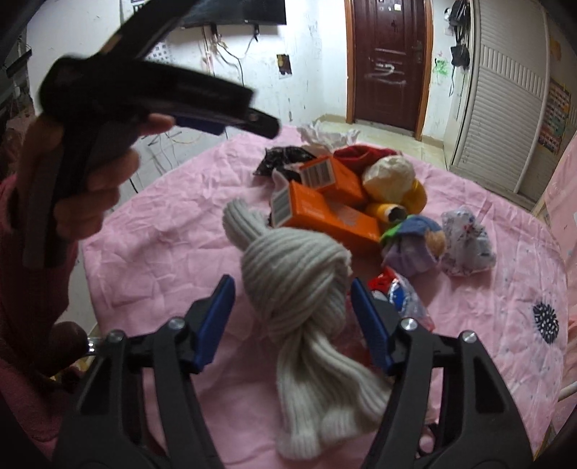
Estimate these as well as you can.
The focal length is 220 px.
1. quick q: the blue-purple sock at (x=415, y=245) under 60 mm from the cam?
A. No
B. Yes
A. No
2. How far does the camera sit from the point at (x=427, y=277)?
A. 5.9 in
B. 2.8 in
A. 5.9 in
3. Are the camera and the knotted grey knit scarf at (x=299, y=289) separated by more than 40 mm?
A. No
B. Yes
B. Yes
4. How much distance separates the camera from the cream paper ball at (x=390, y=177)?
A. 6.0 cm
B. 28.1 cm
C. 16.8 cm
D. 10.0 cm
C. 16.8 cm
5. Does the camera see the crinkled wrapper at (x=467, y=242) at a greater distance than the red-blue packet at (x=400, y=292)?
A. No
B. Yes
B. Yes
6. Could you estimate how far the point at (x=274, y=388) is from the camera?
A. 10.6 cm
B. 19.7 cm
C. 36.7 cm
A. 10.6 cm
